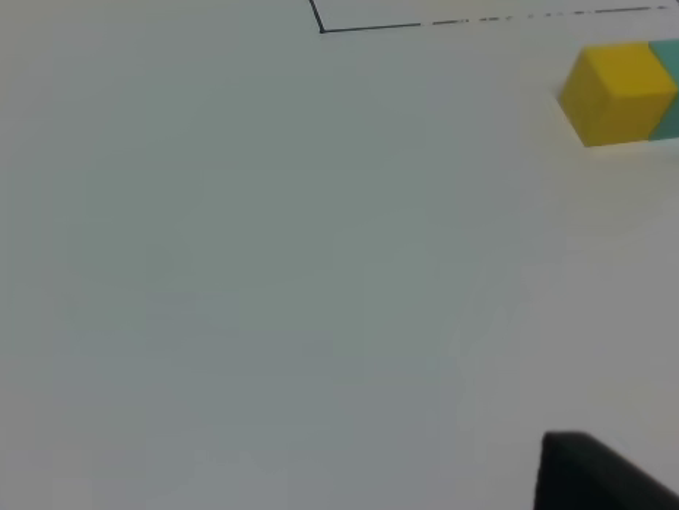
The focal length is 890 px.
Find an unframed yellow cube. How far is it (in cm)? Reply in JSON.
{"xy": [616, 95], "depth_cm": 45.4}
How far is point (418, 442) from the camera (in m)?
0.365
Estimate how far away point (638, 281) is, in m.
0.421
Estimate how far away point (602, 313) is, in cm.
40.9
